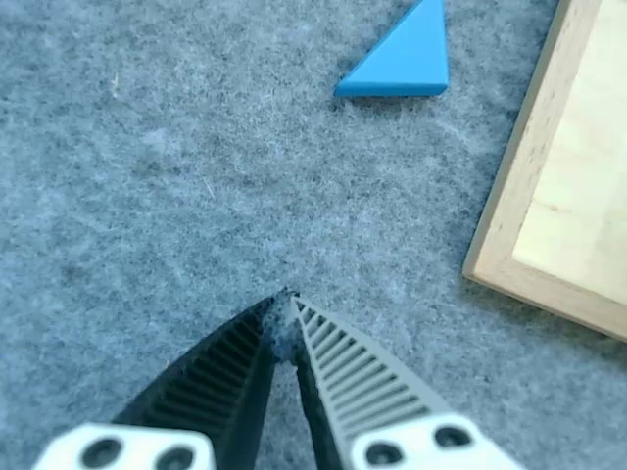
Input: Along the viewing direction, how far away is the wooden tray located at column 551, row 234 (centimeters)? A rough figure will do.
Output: ~14 cm.
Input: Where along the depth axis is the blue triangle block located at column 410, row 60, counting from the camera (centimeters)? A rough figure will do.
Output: ~13 cm.
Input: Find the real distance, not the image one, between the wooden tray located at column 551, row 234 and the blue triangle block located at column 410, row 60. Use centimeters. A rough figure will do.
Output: ~7 cm.
